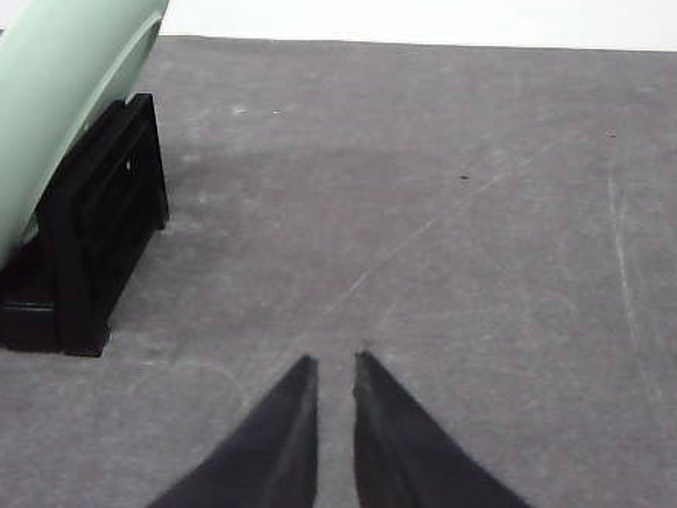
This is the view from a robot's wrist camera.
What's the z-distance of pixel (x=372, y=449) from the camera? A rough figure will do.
99mm.
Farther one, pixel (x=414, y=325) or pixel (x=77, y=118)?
Pixel (x=414, y=325).
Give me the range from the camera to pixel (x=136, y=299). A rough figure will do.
342mm.
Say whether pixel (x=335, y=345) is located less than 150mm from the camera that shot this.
No.
